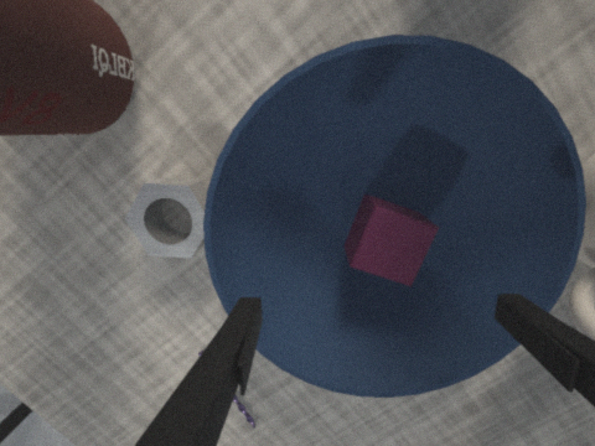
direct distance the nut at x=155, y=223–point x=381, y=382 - 146 millimetres
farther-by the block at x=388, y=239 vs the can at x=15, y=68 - 47 millimetres
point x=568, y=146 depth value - 126 millimetres
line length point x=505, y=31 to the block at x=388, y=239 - 117 millimetres
